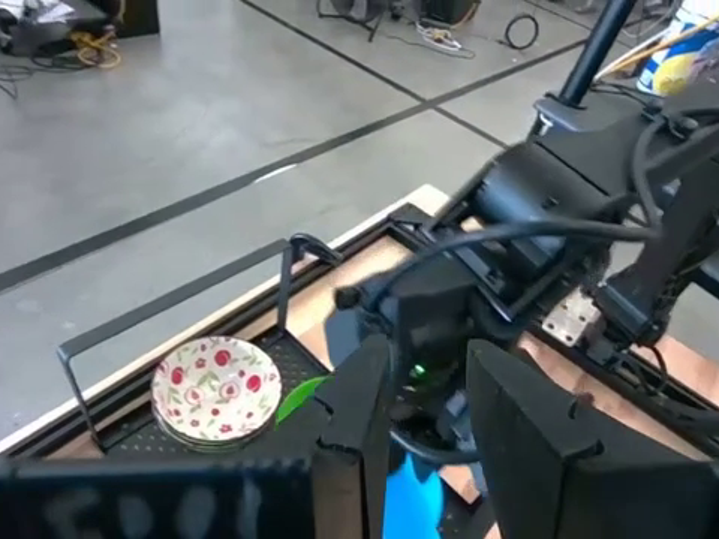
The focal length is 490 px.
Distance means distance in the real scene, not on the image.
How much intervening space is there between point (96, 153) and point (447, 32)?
3.198m

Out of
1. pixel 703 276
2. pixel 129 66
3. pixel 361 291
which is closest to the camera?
pixel 361 291

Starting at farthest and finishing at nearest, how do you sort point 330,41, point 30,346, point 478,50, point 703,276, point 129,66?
point 478,50 > point 330,41 > point 129,66 > point 30,346 > point 703,276

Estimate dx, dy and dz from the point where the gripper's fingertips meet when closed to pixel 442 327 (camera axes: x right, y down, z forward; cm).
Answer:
(2.5, 0.9, 13.5)

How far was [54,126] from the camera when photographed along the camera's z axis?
2.314m

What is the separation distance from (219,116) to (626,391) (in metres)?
2.507

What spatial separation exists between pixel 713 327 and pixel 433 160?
5.222ft

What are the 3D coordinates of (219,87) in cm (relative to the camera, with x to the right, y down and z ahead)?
(-80.7, -105.5, 286.8)

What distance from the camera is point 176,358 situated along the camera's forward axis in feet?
1.697

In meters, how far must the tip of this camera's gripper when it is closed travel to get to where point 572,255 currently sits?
0.161

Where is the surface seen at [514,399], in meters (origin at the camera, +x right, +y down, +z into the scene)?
(0.024, 0.020, 0.074)

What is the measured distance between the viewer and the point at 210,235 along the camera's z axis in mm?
1967

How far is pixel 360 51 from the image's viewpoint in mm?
3650

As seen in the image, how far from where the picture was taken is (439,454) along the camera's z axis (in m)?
0.311

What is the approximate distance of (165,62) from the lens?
9.737 ft

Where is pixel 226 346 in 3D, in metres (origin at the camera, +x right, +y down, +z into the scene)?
(-0.143, 0.084, 0.534)

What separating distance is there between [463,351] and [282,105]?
2826mm

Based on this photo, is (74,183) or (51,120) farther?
(51,120)

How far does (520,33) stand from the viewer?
4.555m

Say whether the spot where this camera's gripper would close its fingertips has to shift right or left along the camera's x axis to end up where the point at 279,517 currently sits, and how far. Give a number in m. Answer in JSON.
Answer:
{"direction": "left", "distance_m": 0.023}

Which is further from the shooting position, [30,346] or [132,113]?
[132,113]

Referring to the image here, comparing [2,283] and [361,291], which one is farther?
[2,283]

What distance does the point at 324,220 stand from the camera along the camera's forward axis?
215.2cm

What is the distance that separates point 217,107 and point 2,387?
1.818 metres

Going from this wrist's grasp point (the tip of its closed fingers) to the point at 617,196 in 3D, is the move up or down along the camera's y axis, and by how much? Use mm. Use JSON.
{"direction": "up", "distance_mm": 57}

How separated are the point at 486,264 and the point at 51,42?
3.351m

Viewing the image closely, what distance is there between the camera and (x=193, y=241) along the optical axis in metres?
1.922
